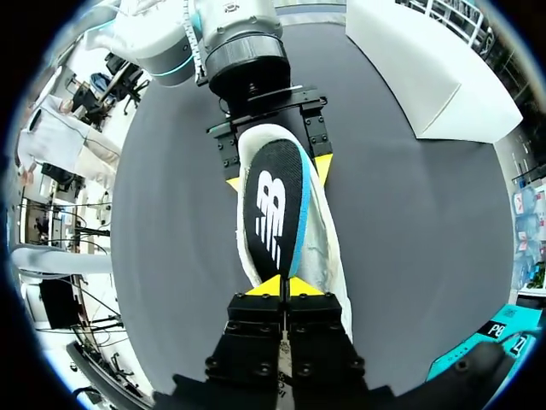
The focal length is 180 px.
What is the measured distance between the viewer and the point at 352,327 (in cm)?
18.7

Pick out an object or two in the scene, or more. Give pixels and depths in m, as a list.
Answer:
- black insole (275, 213): 0.112 m

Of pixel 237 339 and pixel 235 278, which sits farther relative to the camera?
pixel 235 278

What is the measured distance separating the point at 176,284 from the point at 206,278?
2.64 inches

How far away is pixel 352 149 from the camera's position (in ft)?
0.75

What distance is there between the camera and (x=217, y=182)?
0.25 metres

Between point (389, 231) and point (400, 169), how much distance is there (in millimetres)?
90

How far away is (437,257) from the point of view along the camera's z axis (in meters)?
0.18

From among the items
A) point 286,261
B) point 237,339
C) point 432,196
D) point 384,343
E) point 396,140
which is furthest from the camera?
point 396,140

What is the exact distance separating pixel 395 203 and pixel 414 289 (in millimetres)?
125

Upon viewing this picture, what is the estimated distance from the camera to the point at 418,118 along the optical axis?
0.19 meters

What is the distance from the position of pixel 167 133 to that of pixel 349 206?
374 mm

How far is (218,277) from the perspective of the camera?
225 mm

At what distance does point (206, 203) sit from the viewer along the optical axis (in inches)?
9.72

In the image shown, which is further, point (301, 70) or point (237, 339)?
point (301, 70)

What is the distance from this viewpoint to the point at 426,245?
0.19m

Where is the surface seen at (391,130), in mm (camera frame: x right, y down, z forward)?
(164, -124, 224)

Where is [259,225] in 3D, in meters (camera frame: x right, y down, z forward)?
(-0.017, 0.010, 0.118)
